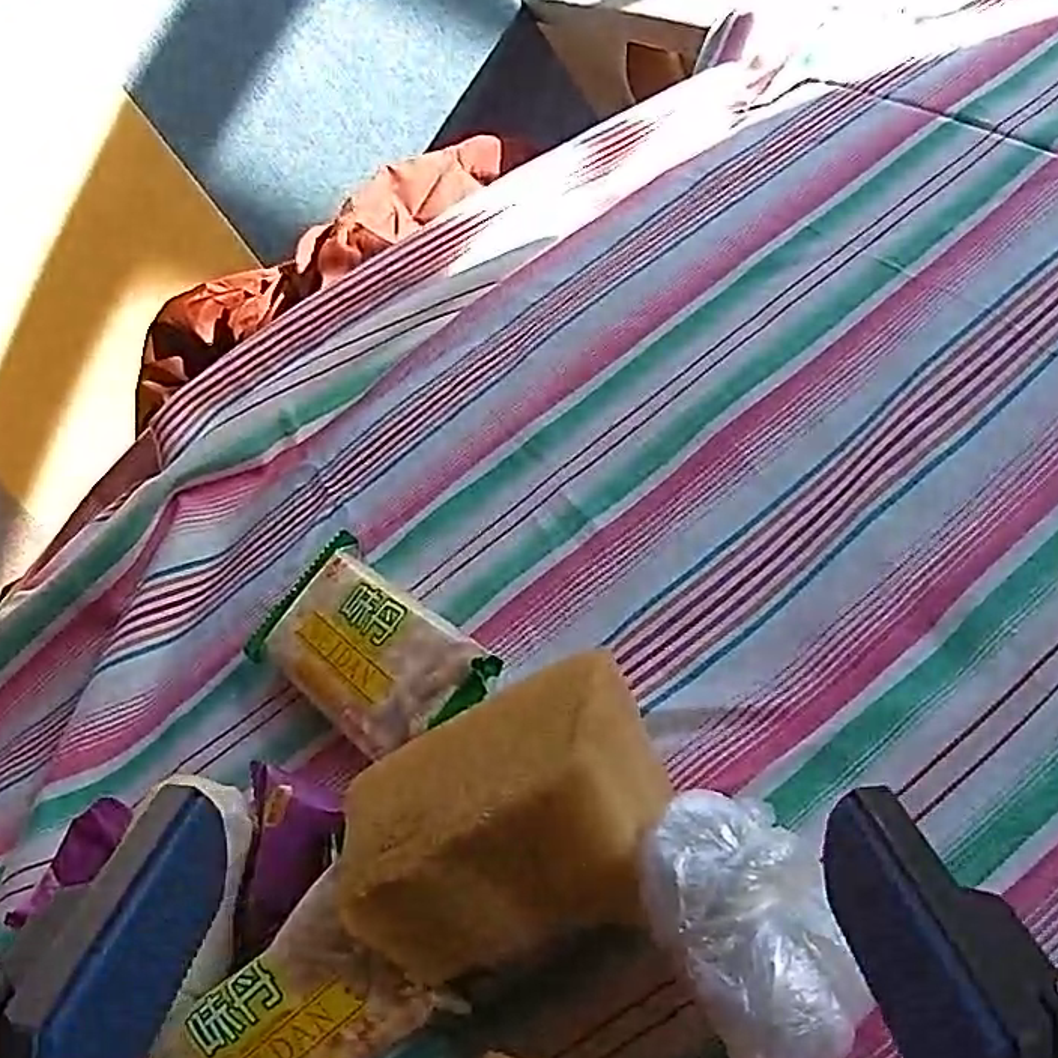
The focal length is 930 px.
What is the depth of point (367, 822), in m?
0.217
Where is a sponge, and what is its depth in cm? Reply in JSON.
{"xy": [496, 837], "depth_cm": 19.2}
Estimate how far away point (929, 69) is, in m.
0.395
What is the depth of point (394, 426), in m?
0.410
